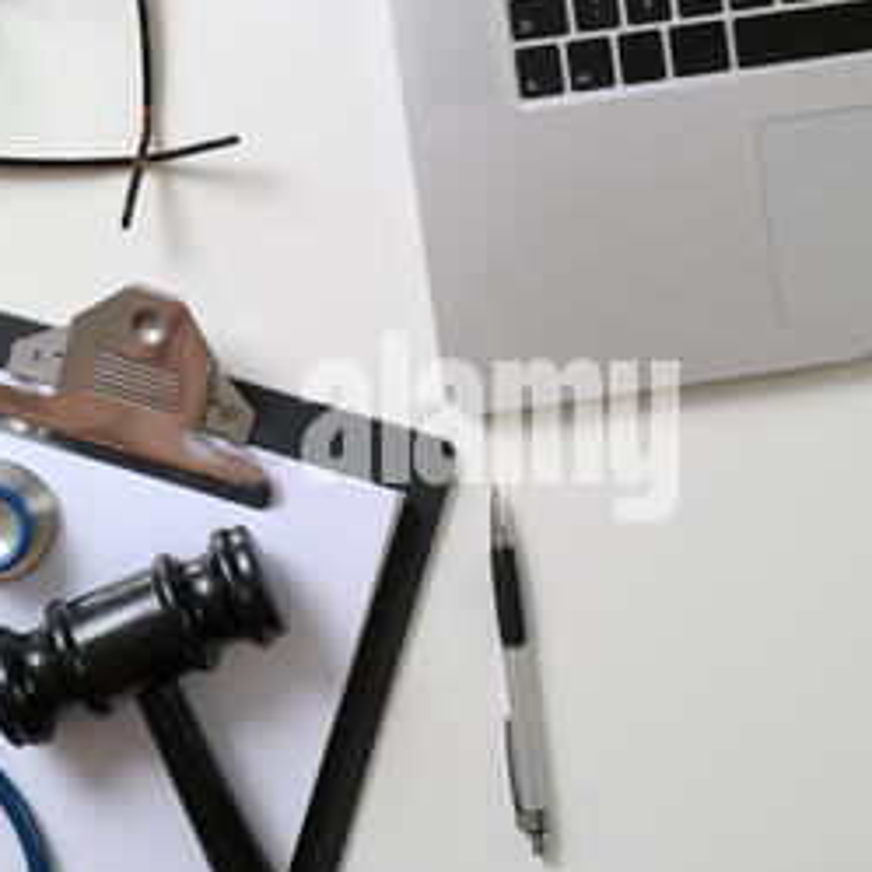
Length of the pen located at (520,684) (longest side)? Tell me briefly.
14.0 cm, roughly.
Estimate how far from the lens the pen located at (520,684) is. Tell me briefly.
It's about 69.0 cm away.
